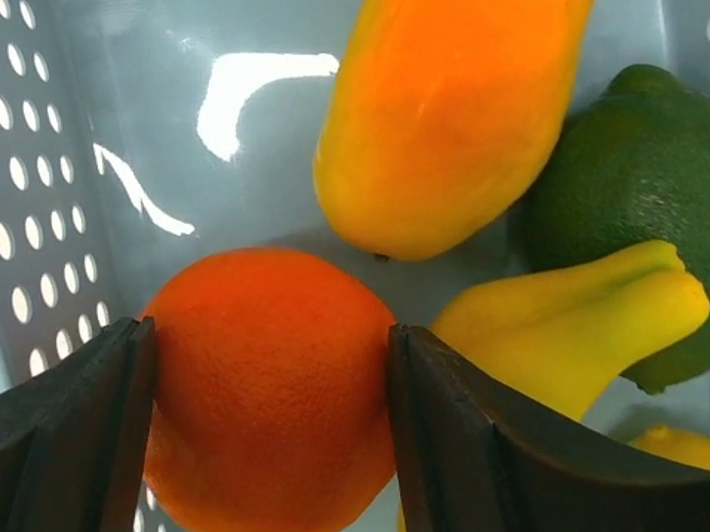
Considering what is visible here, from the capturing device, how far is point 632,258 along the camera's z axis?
0.166 m

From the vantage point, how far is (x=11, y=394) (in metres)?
0.091

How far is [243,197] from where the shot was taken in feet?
0.677

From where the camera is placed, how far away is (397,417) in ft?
0.439

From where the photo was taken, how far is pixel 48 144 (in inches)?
6.58

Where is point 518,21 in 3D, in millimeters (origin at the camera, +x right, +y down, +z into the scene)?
(38, -57, 154)

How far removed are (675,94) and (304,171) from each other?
105 mm

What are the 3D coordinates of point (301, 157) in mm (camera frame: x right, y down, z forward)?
(-18, -35, 206)

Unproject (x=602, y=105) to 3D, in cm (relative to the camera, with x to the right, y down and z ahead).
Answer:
(6.6, -4.3, 18.0)

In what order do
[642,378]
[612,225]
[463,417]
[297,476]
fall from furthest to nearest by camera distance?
1. [642,378]
2. [612,225]
3. [297,476]
4. [463,417]

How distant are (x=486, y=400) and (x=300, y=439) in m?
0.054

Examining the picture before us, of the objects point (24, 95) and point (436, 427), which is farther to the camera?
point (24, 95)

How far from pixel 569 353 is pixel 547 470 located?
0.101 metres

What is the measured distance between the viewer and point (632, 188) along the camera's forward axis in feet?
0.557

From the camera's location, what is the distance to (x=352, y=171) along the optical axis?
0.165m

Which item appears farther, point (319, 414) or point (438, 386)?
point (319, 414)

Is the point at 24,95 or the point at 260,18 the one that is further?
the point at 260,18

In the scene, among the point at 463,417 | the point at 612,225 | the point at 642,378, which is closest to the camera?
the point at 463,417

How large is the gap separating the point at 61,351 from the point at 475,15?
129mm

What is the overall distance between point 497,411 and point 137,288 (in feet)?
0.477

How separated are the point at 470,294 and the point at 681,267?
1.99 inches

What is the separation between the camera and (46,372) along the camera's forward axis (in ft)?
0.331

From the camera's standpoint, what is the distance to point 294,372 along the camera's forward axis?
0.452ft
